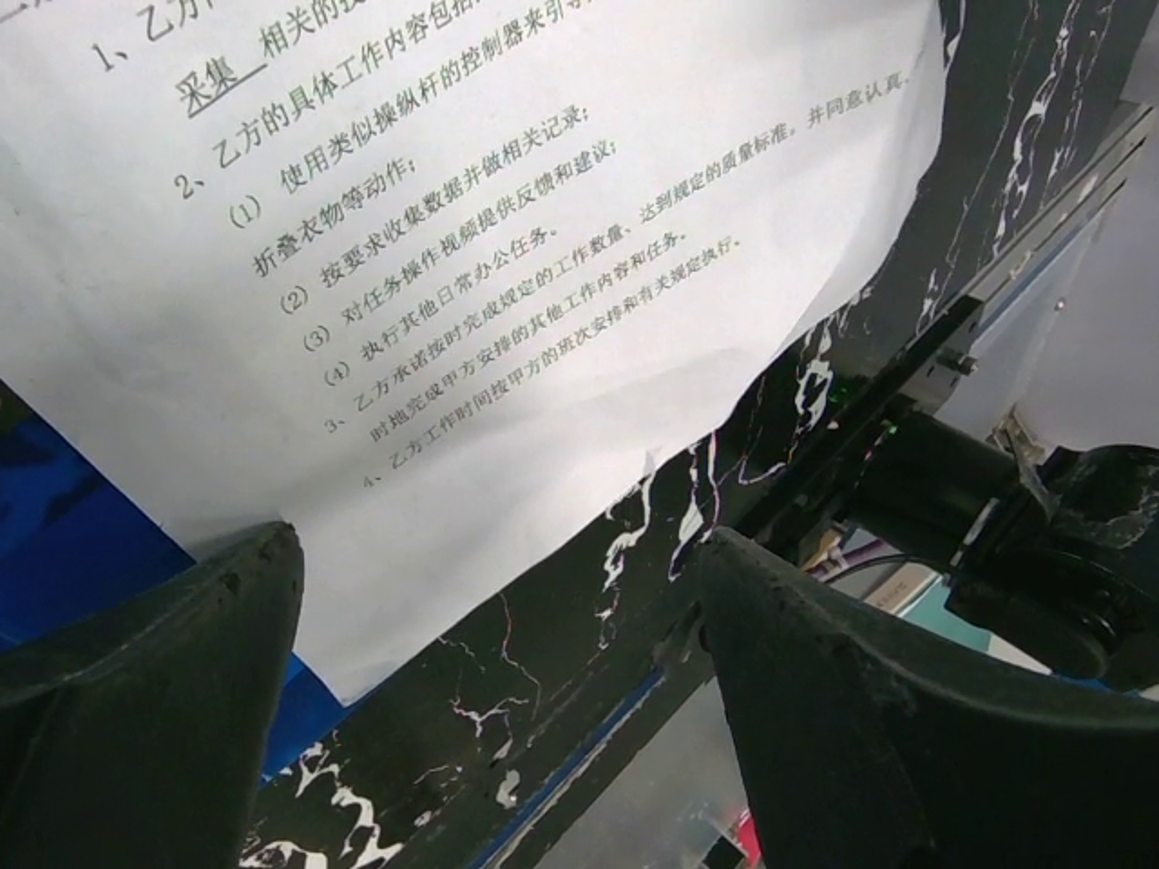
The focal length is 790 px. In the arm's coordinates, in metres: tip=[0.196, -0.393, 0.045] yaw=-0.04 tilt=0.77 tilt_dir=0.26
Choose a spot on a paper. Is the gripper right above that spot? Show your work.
Paper: at (381, 257)
Spot straight below the gripper: (424, 479)
Error right in the picture: about -0.004 m
Error up in the picture: about 0.051 m
Picture right, in the arm's axes = (cos(yaw), sin(yaw)) = (cos(-0.04), sin(-0.04)) = (0.999, -0.040)
Picture up, in the arm's axes = (-sin(yaw), cos(yaw)) = (0.040, 0.999)
Move = error right * picture right + error up * picture up = -0.004 * (0.999, -0.040) + 0.051 * (0.040, 0.999) = (-0.002, 0.051) m
Goal = tip + move = (0.196, -0.393) + (-0.002, 0.051) = (0.194, -0.342) m
Length of the move = sqrt((-0.002)^2 + 0.051^2) = 0.051 m
Lined up (within 0.02 m)? 0.051 >= 0.02, so no
